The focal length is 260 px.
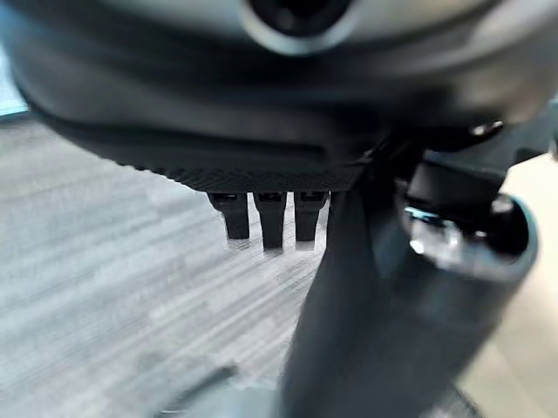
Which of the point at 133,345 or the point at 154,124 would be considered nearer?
the point at 154,124

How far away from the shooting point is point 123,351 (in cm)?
52.9

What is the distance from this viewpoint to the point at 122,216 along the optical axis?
60.5 centimetres

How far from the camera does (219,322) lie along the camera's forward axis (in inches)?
23.76

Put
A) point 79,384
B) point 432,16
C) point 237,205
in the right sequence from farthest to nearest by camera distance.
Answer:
point 79,384
point 237,205
point 432,16

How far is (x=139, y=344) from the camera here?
1.773ft

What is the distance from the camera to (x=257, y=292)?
0.653m

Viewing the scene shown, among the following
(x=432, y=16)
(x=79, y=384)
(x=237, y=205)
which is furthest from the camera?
(x=79, y=384)

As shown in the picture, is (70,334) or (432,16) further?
(70,334)

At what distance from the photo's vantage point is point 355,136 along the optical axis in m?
0.055

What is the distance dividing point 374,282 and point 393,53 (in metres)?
0.042

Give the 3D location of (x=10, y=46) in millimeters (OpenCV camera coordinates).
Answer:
(-47, -29, 42)

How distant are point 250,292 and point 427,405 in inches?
24.12

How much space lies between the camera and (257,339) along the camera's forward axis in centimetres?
62.0

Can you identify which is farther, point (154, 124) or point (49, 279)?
point (49, 279)

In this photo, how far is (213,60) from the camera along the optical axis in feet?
0.141

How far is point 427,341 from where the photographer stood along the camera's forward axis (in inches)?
2.22

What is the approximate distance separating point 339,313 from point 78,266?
2.188ft

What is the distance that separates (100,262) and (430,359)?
67.1cm

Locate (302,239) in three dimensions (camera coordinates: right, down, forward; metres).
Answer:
(0.006, 0.013, 0.161)

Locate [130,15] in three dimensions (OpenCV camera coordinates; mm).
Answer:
(-24, -30, 39)

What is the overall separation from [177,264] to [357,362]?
619 millimetres

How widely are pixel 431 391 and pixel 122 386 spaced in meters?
0.642
